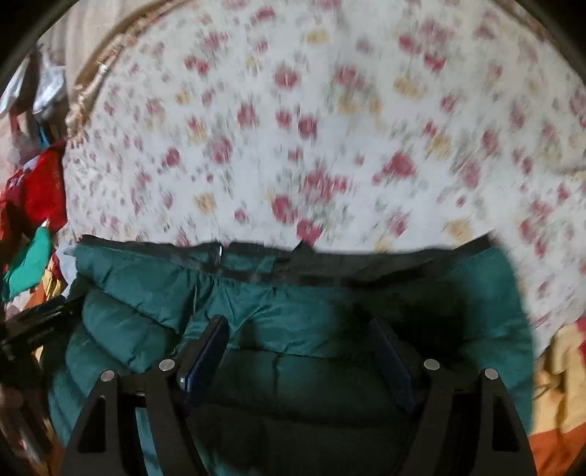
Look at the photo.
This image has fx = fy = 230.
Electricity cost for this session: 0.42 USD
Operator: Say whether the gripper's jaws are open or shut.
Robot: Open
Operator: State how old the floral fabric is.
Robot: Can't tell from the photo
Operator: farther from camera: the spot at (261, 218) or the sheet at pixel (330, 128)? Use a full sentence.
Robot: Depth comparison of the spot at (261, 218) and the sheet at pixel (330, 128): the farther is the spot at (261, 218).
Operator: Judging from the image, how far is the sheet at pixel (330, 128) from the spot at (442, 193) (mm)? Use a full sentence.
Robot: The vector from the sheet at pixel (330, 128) to the spot at (442, 193) has a length of 120 millimetres.
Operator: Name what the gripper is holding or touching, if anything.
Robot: Possibly touching the dark green padded item; no clear grip
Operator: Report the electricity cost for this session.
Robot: The electricity cost for this session is 0.42 USD.
